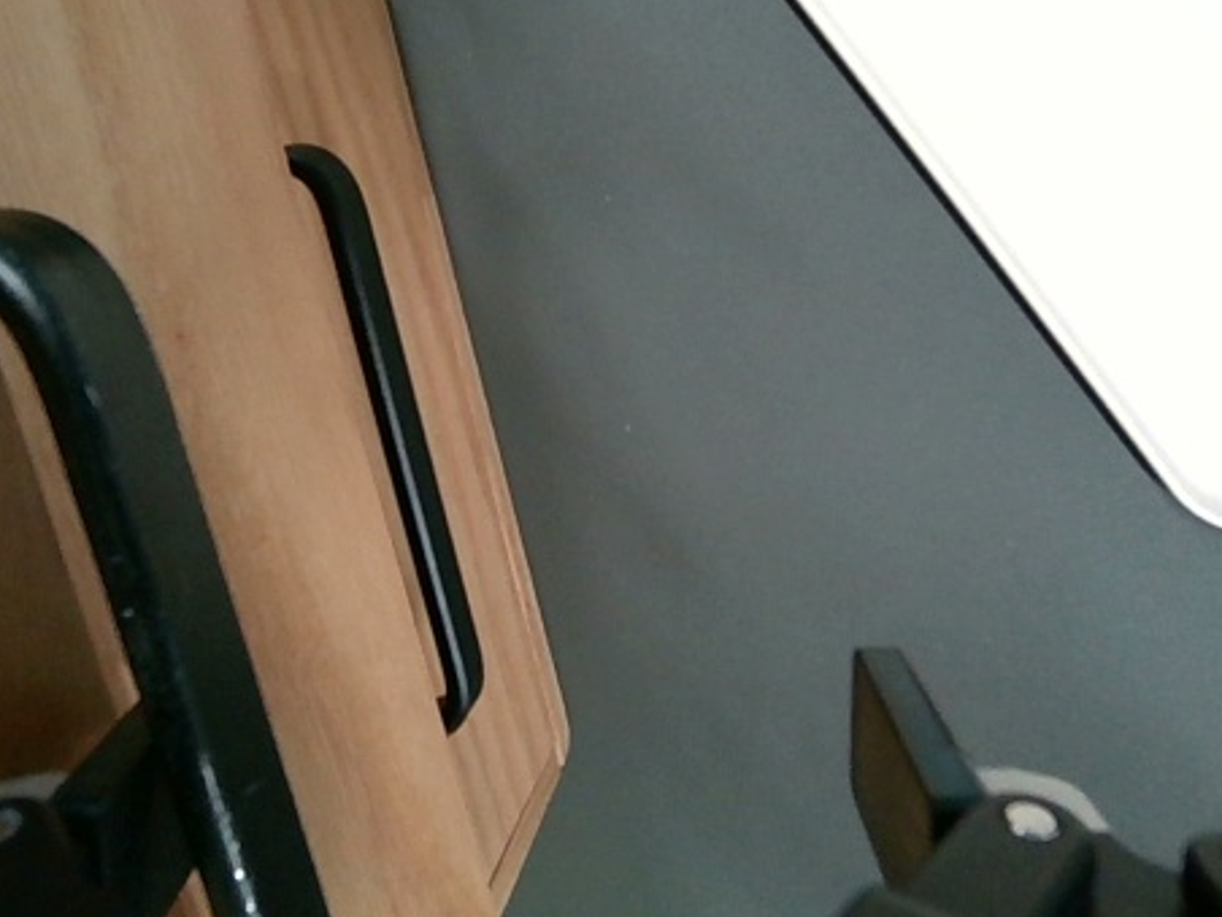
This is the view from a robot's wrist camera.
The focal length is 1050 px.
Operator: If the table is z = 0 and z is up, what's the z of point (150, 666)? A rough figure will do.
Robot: 11 inches
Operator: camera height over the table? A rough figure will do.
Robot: 14 inches
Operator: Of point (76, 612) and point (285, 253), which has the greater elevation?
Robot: point (76, 612)
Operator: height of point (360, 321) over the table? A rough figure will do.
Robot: 5 inches
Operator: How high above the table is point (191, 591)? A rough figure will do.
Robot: 11 inches
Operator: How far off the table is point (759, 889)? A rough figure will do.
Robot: 0 inches
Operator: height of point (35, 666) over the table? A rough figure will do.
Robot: 10 inches
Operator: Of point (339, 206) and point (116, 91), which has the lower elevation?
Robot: point (339, 206)
